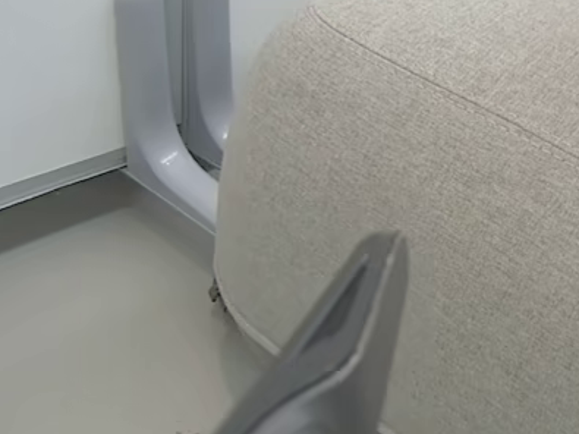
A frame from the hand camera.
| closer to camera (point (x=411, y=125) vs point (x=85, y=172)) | point (x=411, y=125) |
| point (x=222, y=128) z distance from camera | 76cm |
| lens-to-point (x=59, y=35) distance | 64cm |
